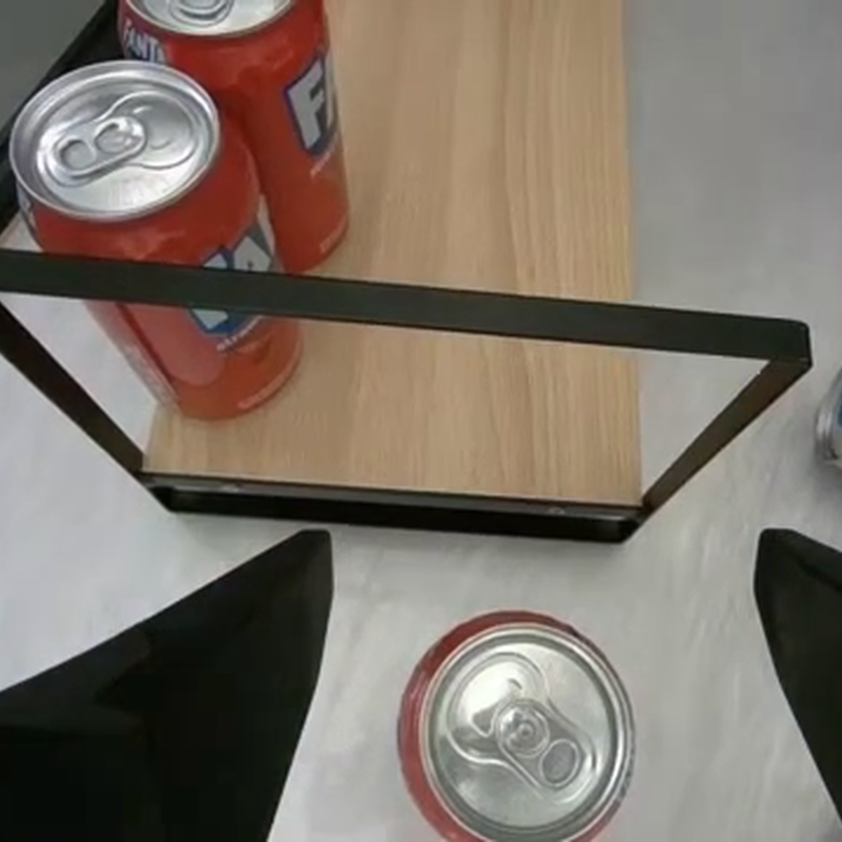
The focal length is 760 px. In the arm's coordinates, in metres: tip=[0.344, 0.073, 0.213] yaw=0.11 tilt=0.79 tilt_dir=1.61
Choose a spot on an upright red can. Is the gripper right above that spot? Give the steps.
Upright red can: at (518, 730)
Where the gripper would land: (482, 663)
Offset right in the picture: about 0.008 m
Offset up in the picture: about -0.017 m
Picture right, in the arm's axes = (cos(yaw), sin(yaw)) = (cos(0.11), sin(0.11)) = (0.994, 0.110)
Picture up, in the arm's axes = (-sin(yaw), cos(yaw)) = (-0.110, 0.994)
Move = offset right * picture right + offset up * picture up = 0.008 * (0.994, 0.110) + (-0.017) * (-0.110, 0.994) = (0.010, -0.016) m
New position = tip + move = (0.344, 0.073) + (0.010, -0.016) = (0.354, 0.057) m
Distance to move = sqrt(0.010^2 + (-0.016)^2) = 0.019 m
Lined up (within 0.02 m)? 0.019 < 0.02, so yes
